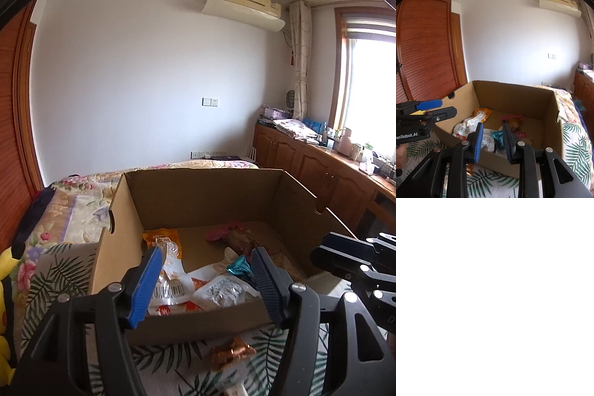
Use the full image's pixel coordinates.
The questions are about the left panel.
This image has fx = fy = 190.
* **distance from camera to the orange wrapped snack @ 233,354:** 14.6 cm
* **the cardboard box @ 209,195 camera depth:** 33.6 cm
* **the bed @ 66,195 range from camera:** 82.1 cm
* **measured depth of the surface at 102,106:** 147.5 cm
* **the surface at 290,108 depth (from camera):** 184.2 cm
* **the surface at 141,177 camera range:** 29.6 cm
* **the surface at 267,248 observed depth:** 32.4 cm
